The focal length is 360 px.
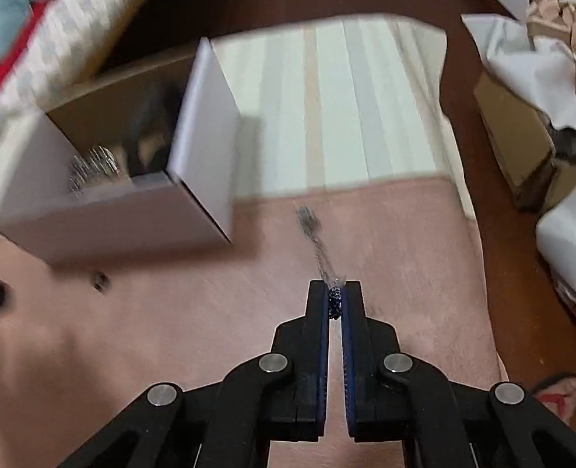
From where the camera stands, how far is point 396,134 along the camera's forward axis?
0.234 meters

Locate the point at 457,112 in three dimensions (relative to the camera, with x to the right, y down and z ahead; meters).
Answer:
(0.416, -0.299, 0.782)

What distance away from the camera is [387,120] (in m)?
0.241

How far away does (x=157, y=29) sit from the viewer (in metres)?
1.379

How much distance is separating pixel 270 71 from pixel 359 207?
16.6 cm

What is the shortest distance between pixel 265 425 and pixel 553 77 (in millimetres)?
717

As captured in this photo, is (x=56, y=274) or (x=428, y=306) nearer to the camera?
(x=428, y=306)

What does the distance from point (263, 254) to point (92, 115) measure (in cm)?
20.1

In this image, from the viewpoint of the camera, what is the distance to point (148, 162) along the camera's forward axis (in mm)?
242

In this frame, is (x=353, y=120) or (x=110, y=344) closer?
(x=110, y=344)

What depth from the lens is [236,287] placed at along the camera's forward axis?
210 mm

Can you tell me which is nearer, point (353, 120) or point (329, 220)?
point (329, 220)

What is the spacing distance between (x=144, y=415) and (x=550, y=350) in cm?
67.4

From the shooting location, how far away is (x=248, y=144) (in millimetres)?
262

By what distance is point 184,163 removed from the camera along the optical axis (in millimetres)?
173

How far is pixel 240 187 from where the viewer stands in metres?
0.244

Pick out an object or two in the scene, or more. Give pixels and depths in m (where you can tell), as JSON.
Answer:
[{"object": "chain", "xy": [319, 250]}, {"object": "striped cloth", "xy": [348, 107], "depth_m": 0.256}, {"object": "pink mat", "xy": [383, 270], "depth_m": 0.193}]

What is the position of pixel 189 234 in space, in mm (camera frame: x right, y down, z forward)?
(-60, 1, 214)
